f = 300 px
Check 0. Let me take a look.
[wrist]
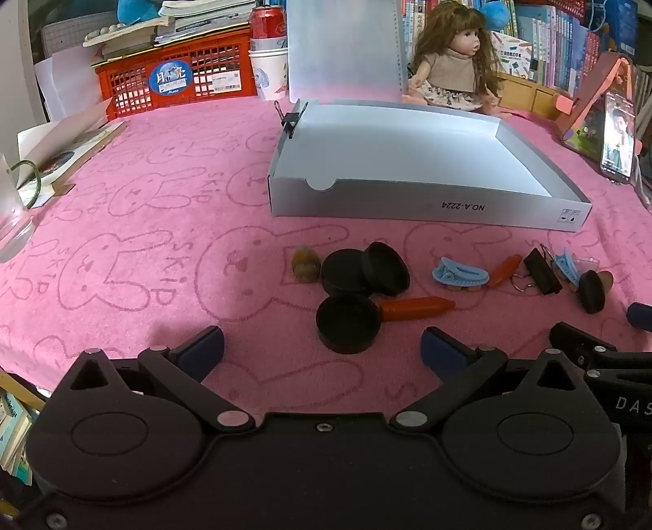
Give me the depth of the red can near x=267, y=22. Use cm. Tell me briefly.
Roughly 39.0 centimeters from the viewpoint.
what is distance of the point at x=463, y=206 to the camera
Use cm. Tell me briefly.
About 21.6 centimeters from the camera.
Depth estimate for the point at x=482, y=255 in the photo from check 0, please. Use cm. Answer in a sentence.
It's roughly 20.3 centimeters from the lens.
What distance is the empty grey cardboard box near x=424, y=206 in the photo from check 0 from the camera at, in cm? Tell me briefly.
21.7 centimeters, roughly.
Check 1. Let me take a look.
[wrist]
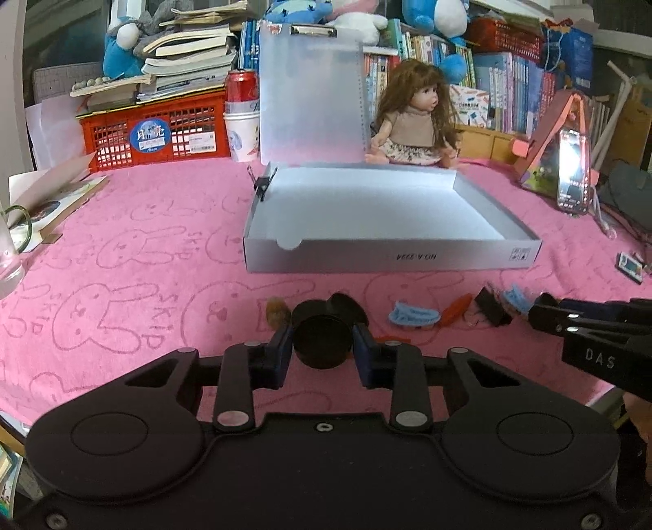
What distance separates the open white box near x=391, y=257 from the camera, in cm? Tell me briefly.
Roughly 25.7 centimeters.
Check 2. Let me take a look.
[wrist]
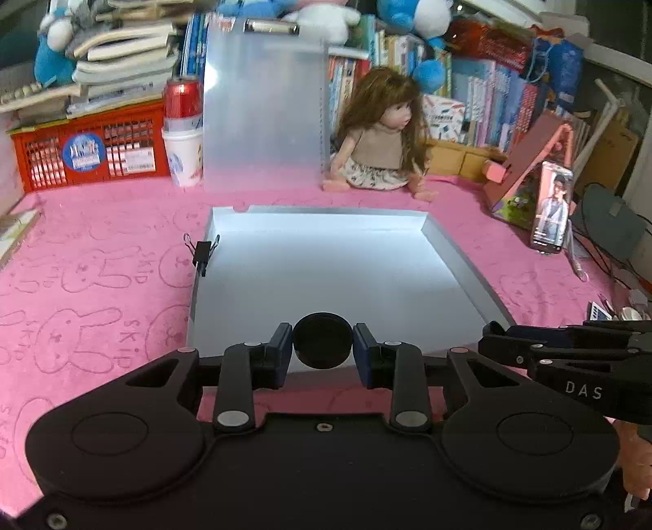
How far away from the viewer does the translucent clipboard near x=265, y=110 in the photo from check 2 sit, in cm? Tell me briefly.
46.9 centimeters, roughly.
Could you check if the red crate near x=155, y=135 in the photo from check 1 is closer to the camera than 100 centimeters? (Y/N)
Y
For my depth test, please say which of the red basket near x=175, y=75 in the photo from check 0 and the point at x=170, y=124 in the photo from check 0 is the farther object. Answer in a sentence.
The red basket near x=175, y=75 in the photo from check 0 is further away.
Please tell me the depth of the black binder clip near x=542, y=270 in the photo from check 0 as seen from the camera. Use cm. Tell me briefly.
17.8 centimeters, roughly.
